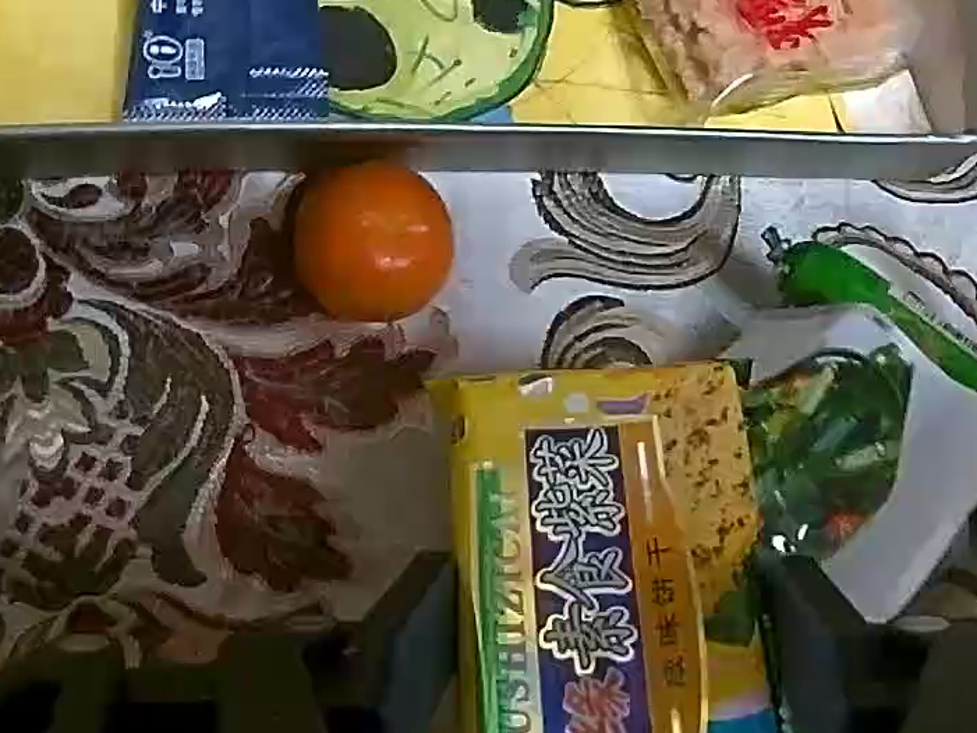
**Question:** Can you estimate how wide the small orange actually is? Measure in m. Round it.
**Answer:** 0.03 m

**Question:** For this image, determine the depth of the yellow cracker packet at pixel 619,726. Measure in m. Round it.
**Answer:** 0.14 m

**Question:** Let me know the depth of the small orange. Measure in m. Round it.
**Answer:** 0.20 m

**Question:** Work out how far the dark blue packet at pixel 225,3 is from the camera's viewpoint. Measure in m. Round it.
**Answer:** 0.21 m

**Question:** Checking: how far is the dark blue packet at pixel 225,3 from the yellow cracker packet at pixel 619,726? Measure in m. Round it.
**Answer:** 0.17 m

